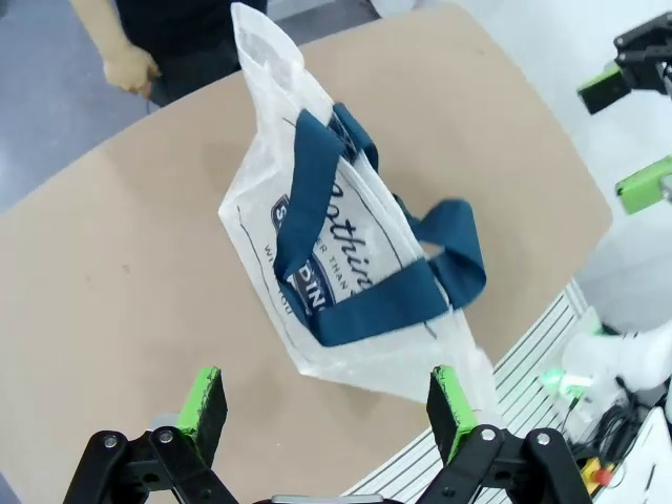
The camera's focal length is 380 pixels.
i need the depth for the shopping bag seen at (357, 264)
A: 164 millimeters
B: 309 millimeters
B
Between the spot at (484, 227) and the spot at (82, 478), which is at greater depth?
A: the spot at (82, 478)
B: the spot at (484, 227)
B
Which is more close to camera, the spot at (305, 117) or the spot at (485, 78)?
A: the spot at (305, 117)
B: the spot at (485, 78)
A
